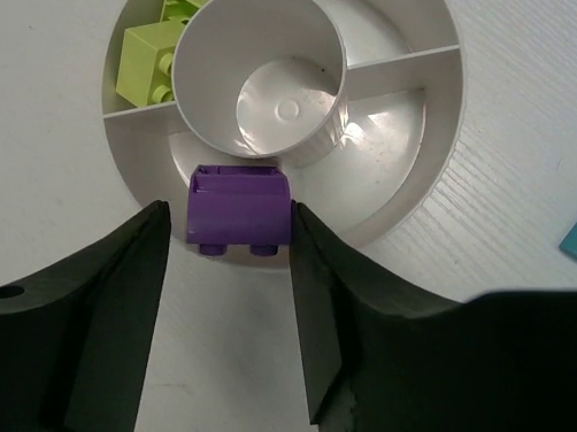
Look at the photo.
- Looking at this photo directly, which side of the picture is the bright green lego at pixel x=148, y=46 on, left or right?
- Left.
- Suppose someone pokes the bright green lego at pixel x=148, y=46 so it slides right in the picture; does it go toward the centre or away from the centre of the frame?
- Toward the centre.
